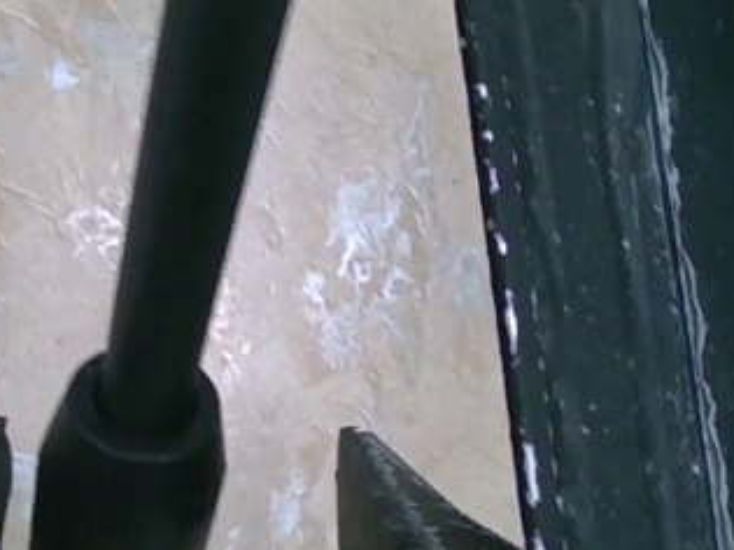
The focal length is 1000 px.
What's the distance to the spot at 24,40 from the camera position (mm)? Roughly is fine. 262 millimetres.
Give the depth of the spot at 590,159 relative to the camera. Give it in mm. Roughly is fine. 326 millimetres.
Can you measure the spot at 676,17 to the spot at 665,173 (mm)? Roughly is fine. 53 millimetres.
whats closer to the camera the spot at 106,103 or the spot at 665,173 The spot at 106,103.
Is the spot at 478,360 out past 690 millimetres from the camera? No.
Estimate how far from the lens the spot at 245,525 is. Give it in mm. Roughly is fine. 270 millimetres.
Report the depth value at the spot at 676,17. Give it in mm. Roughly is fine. 342 millimetres.
